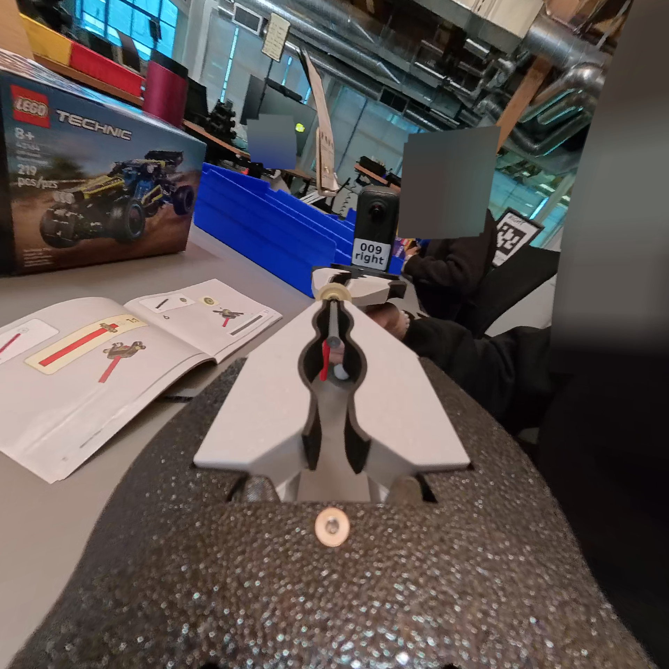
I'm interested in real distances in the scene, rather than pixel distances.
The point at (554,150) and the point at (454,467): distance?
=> It comes to 5.705 meters.
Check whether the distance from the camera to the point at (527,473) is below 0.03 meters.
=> no
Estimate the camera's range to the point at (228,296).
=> 0.354 meters.
